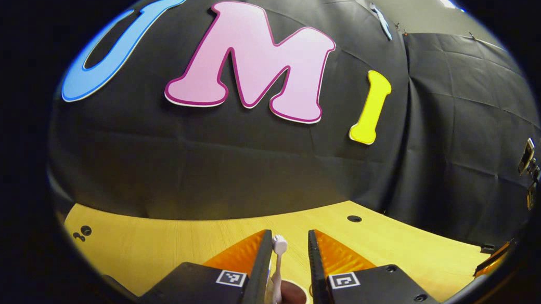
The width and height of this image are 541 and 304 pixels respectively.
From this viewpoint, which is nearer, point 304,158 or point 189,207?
point 189,207

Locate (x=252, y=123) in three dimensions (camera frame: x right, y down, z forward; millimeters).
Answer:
(-37, -66, 334)

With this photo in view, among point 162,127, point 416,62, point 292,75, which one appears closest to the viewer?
point 162,127

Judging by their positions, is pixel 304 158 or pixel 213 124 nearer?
pixel 213 124

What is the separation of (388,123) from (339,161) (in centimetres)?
31.4

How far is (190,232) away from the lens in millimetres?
315

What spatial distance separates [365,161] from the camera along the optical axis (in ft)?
1.728

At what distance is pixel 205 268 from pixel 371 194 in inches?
29.07

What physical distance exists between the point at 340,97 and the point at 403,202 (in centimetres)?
70.5

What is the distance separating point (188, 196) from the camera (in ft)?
1.076

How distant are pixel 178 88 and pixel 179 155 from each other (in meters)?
0.143

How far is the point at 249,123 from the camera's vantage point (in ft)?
1.088

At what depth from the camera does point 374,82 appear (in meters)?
0.444

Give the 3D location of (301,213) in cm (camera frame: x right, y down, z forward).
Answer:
(9.2, 21.3, 47.0)

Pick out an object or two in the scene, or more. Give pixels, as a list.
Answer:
- white toothbrush [277, 268]

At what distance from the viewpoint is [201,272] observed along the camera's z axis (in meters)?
0.061

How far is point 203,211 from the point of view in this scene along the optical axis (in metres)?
0.355

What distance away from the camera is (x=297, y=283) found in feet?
0.653
